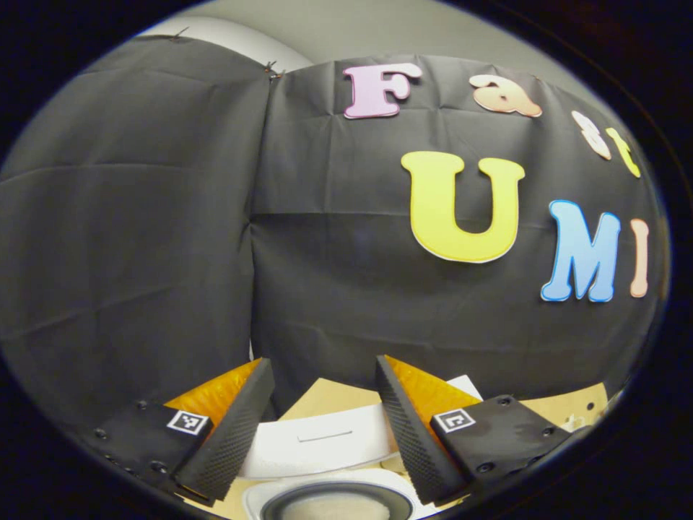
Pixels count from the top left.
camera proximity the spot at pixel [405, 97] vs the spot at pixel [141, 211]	The spot at pixel [141, 211].
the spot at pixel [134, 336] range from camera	38.6 cm.
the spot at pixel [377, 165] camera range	64.2 cm.
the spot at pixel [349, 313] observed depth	69.2 cm.
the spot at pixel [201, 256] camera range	58.8 cm.
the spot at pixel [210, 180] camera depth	58.2 cm.
